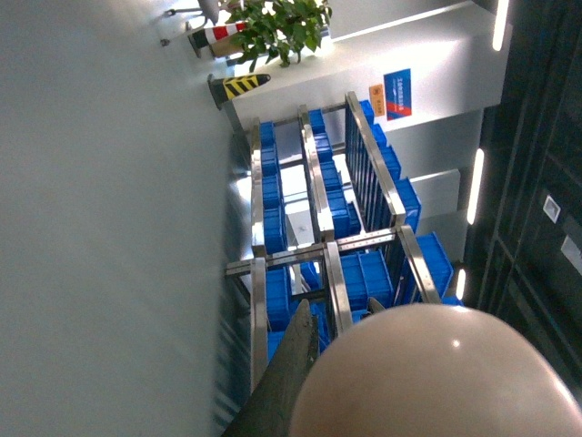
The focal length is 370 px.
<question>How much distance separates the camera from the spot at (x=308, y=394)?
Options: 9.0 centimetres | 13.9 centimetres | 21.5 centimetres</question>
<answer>9.0 centimetres</answer>
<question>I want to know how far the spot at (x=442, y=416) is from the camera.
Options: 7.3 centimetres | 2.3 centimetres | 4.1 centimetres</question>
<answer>7.3 centimetres</answer>
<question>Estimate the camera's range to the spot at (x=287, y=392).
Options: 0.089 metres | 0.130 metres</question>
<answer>0.089 metres</answer>
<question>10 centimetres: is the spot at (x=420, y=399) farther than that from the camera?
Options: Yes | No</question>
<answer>No</answer>
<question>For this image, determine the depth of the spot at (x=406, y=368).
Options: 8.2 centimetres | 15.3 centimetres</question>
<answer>8.2 centimetres</answer>
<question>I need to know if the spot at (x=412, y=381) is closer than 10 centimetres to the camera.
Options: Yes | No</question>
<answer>Yes</answer>
